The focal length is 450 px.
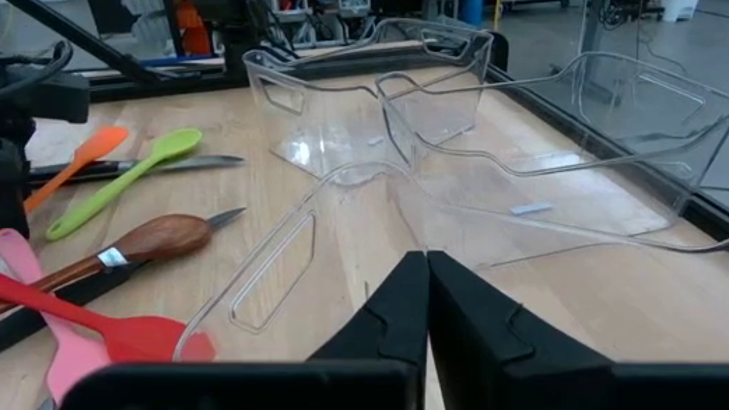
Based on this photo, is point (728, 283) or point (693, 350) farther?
point (728, 283)

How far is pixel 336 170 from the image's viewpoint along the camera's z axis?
0.467 meters

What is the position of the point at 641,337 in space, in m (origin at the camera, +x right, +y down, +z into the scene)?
(0.176, 0.085, 0.282)

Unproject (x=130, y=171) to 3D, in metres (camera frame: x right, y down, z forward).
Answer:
(-0.235, -0.034, 0.459)

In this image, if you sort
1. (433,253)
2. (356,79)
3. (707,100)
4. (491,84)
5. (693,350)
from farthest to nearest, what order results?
(356,79), (491,84), (707,100), (693,350), (433,253)

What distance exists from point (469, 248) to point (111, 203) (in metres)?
0.338

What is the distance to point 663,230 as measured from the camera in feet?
1.215

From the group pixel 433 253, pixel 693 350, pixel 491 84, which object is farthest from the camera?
pixel 491 84

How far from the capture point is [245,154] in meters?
0.516

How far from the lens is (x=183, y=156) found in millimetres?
514

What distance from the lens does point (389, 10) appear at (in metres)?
2.534

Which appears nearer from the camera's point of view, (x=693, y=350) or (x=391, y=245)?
(x=693, y=350)

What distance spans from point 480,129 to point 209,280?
14.34 inches

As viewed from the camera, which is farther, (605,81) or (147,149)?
(147,149)

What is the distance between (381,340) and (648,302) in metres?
0.314

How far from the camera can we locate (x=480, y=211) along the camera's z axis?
391 mm

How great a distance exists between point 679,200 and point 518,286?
0.182m

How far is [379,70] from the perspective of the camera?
0.754 meters

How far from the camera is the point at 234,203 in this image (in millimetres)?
433

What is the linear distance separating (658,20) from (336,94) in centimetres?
485.5

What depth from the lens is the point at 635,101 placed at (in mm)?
431

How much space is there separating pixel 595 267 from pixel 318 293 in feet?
0.685

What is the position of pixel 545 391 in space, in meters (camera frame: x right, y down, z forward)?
(0.018, 0.019, 0.045)
